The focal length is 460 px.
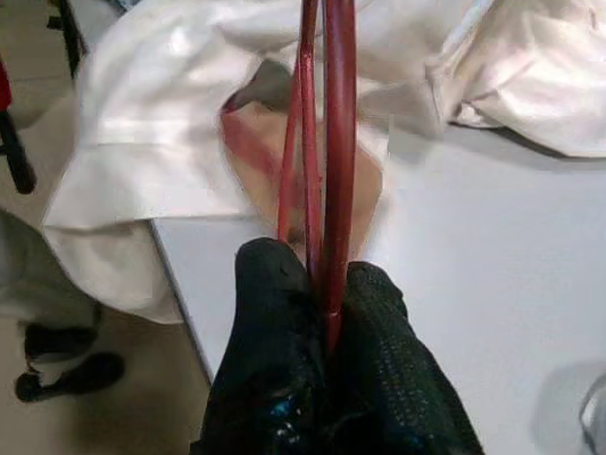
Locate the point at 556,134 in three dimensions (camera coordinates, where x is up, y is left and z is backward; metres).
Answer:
(0.064, -0.174, -0.328)

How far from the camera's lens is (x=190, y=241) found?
0.224 metres

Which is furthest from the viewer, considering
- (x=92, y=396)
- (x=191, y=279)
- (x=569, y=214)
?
(x=92, y=396)

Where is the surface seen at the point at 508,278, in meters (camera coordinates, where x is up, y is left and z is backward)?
(-0.029, -0.115, -0.263)

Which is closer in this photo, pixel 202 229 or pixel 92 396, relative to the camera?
pixel 202 229

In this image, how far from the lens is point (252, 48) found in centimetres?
27.6

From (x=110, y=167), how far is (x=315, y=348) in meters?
0.220

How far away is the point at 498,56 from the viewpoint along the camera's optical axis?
31.6 centimetres

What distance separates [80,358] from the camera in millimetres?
847

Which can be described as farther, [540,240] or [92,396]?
[92,396]

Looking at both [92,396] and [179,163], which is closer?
[179,163]

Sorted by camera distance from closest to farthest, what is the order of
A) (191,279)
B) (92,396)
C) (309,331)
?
(309,331) → (191,279) → (92,396)

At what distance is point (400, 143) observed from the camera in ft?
0.960

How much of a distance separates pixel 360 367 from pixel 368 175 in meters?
0.208

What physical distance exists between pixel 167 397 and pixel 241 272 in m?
0.867

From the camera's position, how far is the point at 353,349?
68mm

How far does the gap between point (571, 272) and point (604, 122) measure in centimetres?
13.1

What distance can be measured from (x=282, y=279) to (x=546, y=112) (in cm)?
31.0

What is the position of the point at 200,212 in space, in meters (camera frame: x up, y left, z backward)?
(0.008, 0.053, -0.233)

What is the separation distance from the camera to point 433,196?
0.280 metres

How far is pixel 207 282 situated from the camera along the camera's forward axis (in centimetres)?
21.6

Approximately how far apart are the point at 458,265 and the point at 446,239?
1.7 cm

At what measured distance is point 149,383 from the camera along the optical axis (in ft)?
2.803
